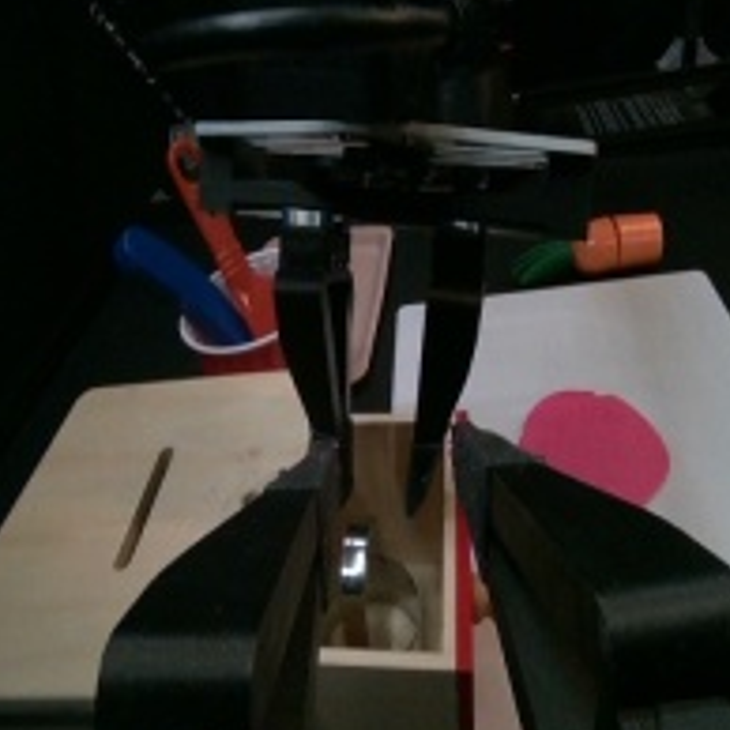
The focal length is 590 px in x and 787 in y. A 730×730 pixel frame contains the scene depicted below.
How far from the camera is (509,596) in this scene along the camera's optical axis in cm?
11.6

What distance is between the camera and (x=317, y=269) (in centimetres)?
20.1

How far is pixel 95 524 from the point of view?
26.3cm

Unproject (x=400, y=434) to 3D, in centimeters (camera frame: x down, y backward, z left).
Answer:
(2.6, -29.5, -1.8)

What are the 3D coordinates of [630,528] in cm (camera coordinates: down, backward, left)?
(1.8, -8.7, -4.0)

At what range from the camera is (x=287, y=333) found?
209 millimetres

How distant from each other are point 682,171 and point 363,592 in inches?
22.55

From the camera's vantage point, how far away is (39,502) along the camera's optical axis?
279 millimetres

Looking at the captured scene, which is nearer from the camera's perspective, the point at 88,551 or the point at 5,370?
the point at 88,551

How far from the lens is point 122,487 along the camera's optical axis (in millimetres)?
276

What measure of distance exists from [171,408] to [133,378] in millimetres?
265

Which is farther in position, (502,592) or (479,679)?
(479,679)

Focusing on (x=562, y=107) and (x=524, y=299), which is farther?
(x=562, y=107)

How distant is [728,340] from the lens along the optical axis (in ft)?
1.449

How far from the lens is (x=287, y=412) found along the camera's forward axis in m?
0.290

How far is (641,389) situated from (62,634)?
0.379 metres

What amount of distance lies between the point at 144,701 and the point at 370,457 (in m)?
0.236
